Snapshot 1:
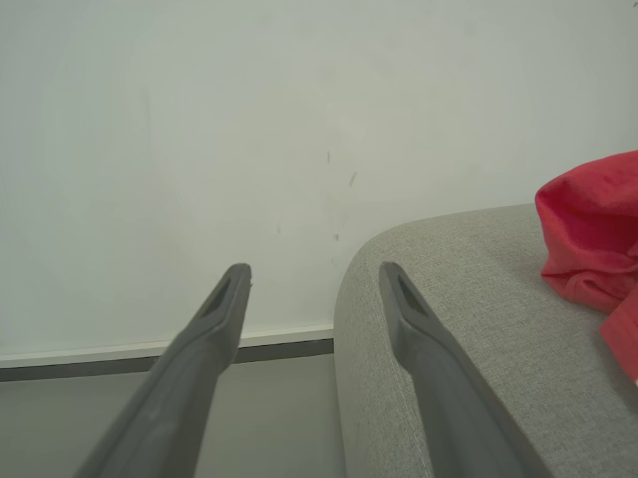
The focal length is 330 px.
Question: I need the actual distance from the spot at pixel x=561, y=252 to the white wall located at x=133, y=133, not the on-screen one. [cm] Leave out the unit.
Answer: 49.1

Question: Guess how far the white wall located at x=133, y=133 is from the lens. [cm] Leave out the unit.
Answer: 43.4

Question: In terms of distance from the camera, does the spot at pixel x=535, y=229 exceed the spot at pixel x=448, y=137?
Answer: no

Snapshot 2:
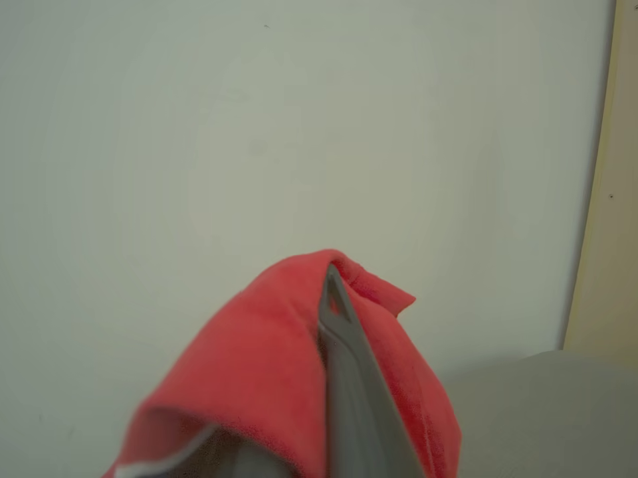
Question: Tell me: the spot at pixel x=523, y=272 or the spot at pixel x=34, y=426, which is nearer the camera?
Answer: spot at pixel x=34, y=426

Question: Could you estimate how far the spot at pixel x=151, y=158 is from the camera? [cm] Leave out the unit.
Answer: 43.7

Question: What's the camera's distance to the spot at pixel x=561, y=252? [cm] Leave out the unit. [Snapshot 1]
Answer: 18.5

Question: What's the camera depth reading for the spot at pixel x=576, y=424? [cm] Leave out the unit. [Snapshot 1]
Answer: 13.6

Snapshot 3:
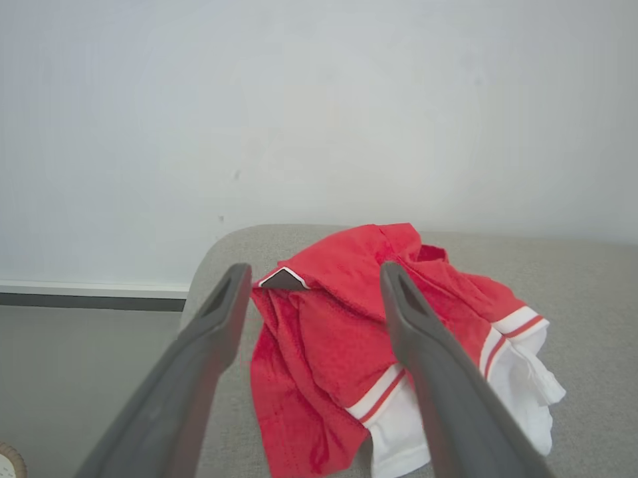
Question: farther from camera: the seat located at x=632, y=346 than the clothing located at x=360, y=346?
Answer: yes

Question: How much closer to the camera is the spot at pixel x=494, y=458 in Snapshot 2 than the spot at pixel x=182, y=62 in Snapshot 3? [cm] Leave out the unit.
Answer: 8.6

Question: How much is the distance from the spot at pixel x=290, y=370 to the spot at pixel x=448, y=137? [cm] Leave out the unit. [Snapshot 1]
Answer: 47.7

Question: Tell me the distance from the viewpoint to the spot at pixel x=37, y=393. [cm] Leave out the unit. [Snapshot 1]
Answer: 61.9

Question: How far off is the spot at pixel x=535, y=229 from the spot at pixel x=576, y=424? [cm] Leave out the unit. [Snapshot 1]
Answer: 18.4

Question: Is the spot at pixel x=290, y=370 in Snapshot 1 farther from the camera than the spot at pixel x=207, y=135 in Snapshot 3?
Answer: yes

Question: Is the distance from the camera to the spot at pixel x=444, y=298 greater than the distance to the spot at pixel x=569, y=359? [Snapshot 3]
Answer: no

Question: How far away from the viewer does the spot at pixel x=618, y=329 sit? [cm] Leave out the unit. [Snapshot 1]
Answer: 15.2

